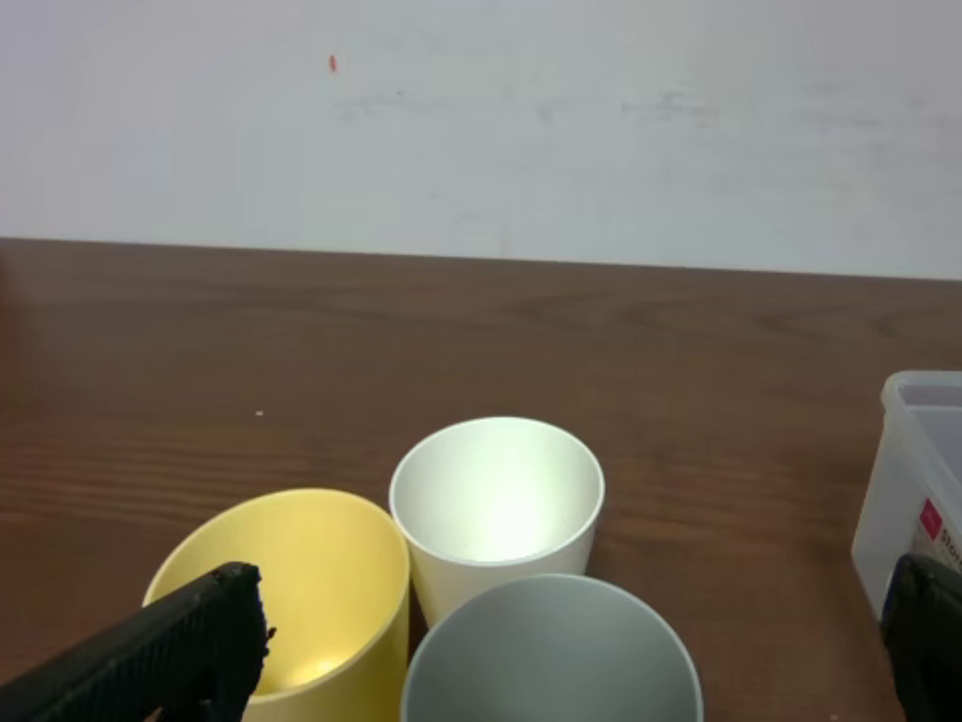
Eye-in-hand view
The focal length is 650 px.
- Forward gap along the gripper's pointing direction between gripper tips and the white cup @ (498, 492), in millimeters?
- 151 mm
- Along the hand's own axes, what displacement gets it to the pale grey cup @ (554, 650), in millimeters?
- Left 2 mm, then down 101 mm, then forward 75 mm
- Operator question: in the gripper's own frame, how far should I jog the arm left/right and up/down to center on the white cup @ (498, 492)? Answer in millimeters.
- Left 26 mm, then down 97 mm
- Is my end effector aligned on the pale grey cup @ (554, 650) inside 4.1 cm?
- No
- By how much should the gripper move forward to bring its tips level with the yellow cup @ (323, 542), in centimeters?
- 10.8 cm
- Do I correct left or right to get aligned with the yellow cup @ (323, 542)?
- Left
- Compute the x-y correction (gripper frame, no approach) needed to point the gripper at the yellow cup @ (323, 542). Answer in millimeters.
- Left 84 mm, then down 86 mm
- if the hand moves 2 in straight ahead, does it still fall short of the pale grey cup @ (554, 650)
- Yes
